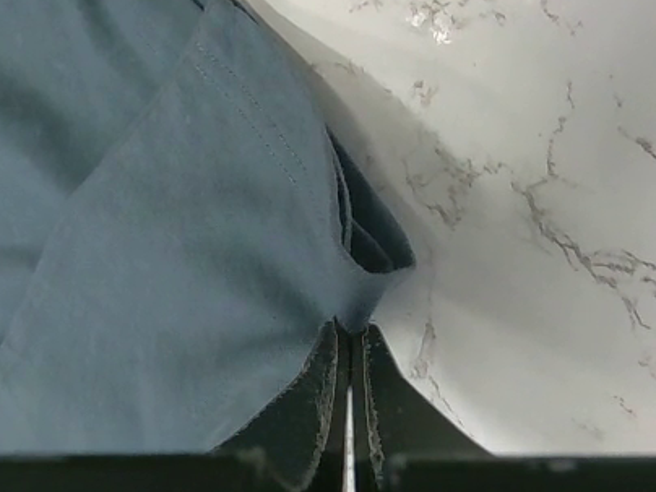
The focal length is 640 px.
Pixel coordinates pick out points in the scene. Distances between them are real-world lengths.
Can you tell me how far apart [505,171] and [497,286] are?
2.7 centimetres

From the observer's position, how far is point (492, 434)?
0.15 meters

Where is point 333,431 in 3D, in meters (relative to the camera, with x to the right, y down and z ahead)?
(0.001, 0.025, 0.086)

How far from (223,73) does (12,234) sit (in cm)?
13.6

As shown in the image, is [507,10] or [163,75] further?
[163,75]

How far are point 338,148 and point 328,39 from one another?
0.03 meters

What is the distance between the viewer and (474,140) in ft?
0.49

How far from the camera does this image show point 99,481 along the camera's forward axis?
1.34 inches

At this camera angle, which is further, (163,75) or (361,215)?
(163,75)

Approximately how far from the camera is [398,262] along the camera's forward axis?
15.7 cm

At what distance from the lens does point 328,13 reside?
0.559ft

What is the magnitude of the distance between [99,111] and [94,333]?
81mm

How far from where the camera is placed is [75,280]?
9.50 inches

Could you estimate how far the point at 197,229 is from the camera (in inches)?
7.92

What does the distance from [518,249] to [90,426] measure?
18.4cm

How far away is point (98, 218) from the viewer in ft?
0.75

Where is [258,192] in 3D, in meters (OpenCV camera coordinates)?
(-0.020, -0.016, 0.186)

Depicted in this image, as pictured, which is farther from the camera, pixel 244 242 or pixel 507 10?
pixel 244 242

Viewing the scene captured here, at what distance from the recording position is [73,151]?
23.9 cm

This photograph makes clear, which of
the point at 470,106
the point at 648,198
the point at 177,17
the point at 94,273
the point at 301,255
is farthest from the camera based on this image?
the point at 94,273

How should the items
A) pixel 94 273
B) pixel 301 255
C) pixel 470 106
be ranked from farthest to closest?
pixel 94 273, pixel 301 255, pixel 470 106

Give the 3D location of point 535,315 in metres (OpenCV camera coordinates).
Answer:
(0.048, 0.016, 0.143)

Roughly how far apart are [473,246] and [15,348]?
0.694 ft
